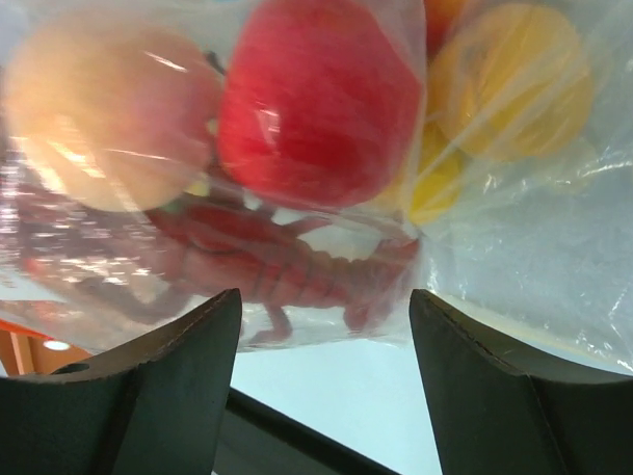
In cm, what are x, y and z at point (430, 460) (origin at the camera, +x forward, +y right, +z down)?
(29.4, 8.6, 16.8)

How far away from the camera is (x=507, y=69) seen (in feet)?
0.56

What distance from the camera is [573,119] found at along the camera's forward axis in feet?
0.53

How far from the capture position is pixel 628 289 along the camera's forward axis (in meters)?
0.18

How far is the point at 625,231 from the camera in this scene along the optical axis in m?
0.17

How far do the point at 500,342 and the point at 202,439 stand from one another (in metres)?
0.08

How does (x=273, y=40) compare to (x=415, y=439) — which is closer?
(x=273, y=40)

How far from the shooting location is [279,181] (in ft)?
0.50

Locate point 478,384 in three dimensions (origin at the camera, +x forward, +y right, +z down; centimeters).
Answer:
(7.8, 3.2, 2.9)

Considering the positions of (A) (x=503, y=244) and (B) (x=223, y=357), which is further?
(A) (x=503, y=244)

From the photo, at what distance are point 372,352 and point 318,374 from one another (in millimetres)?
74

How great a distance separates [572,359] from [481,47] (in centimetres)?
17.0

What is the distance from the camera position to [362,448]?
1.127 feet

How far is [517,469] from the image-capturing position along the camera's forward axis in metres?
0.06

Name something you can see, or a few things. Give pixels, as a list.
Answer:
- red apple (316, 99)

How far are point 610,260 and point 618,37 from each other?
9.3 cm

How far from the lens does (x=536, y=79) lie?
166mm

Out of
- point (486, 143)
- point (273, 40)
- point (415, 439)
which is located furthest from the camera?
point (415, 439)
